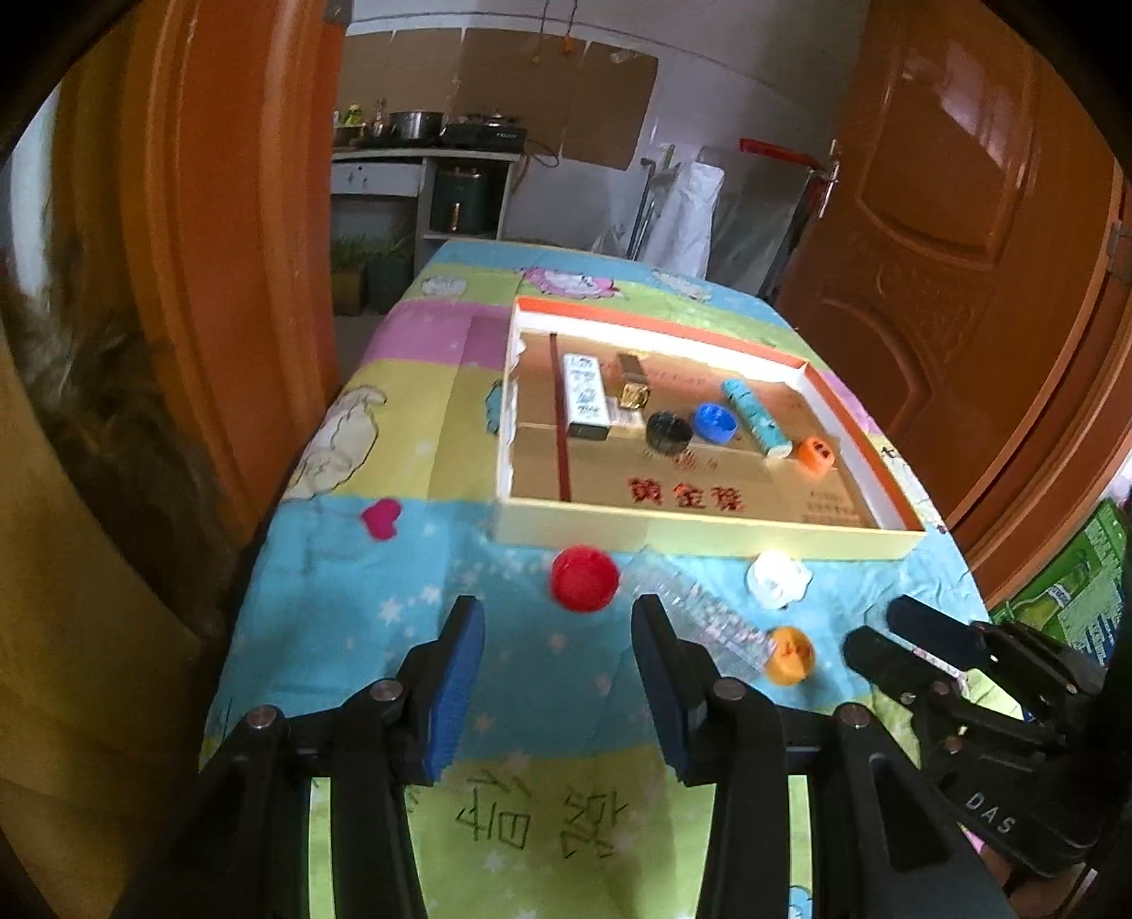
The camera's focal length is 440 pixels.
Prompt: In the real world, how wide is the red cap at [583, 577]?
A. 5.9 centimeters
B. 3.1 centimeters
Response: B. 3.1 centimeters

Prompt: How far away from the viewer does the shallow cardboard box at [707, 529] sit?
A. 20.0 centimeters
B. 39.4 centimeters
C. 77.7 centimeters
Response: A. 20.0 centimeters

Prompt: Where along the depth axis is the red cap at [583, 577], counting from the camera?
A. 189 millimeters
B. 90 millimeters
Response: A. 189 millimeters

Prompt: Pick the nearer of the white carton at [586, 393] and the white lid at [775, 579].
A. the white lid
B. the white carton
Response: A. the white lid

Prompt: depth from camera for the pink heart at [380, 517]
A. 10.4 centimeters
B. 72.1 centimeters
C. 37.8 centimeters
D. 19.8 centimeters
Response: D. 19.8 centimeters

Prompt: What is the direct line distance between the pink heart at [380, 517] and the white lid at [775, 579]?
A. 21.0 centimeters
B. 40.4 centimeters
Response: A. 21.0 centimeters

